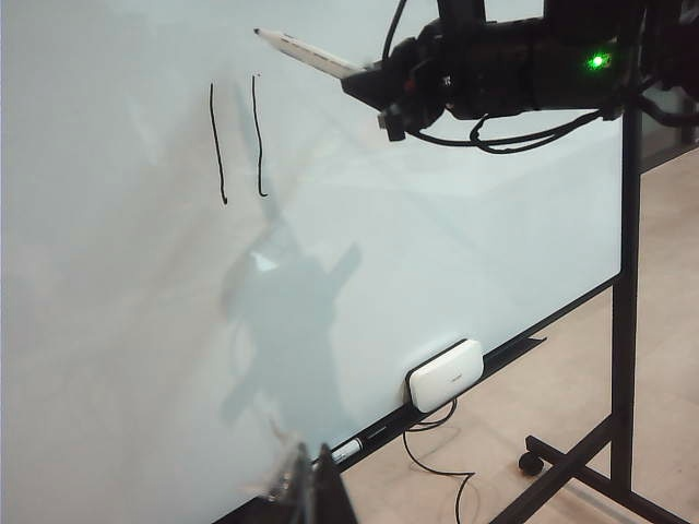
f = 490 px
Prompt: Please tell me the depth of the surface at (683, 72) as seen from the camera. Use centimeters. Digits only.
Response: 27

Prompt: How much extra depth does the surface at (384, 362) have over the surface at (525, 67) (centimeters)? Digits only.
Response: 34

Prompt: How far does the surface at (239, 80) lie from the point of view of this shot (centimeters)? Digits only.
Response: 47

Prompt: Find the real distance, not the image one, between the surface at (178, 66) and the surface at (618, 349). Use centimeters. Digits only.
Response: 99

